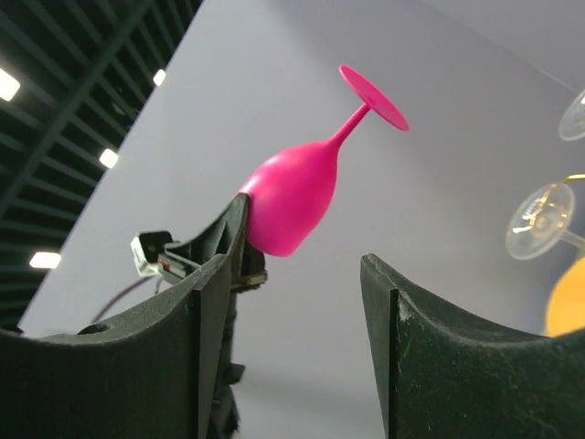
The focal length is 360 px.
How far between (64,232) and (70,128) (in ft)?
3.019

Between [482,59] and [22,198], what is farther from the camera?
[22,198]

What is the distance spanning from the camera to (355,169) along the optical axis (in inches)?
29.36

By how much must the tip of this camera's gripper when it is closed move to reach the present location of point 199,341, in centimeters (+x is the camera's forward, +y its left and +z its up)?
(-4.6, 2.7, -1.8)

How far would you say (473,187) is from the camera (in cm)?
74.4

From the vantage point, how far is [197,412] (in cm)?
10.1

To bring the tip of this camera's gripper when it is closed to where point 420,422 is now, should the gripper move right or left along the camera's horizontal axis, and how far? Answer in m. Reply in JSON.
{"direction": "right", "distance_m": 0.029}

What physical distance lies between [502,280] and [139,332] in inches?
31.50

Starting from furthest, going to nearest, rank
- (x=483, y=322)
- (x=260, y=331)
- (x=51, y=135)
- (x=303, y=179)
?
1. (x=51, y=135)
2. (x=260, y=331)
3. (x=303, y=179)
4. (x=483, y=322)

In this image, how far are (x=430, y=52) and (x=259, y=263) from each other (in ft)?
2.175

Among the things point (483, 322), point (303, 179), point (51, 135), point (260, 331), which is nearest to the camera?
point (483, 322)

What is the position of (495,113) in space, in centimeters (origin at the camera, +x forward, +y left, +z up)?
(75.9, -42.1, 23.6)

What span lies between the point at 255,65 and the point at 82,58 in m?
1.815

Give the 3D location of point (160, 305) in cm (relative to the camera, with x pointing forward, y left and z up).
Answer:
(9.2, 3.6, -2.1)

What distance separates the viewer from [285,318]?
72.7 centimetres

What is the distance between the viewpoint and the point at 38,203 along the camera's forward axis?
236.2 centimetres

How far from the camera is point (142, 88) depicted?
2.740 meters

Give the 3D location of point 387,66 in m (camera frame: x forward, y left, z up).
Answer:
(0.760, -0.188, 0.336)

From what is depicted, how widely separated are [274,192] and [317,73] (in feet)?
1.743

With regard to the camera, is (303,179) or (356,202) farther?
(356,202)

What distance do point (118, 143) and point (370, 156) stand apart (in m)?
2.678

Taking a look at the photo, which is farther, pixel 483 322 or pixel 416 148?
pixel 416 148

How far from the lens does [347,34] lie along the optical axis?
76.4 centimetres

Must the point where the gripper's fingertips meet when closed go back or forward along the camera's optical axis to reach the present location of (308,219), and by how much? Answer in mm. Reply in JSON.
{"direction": "forward", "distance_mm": 186}

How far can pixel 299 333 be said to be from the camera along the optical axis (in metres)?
0.724

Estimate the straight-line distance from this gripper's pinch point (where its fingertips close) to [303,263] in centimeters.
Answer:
58.8

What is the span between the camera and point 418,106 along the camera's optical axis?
756 mm
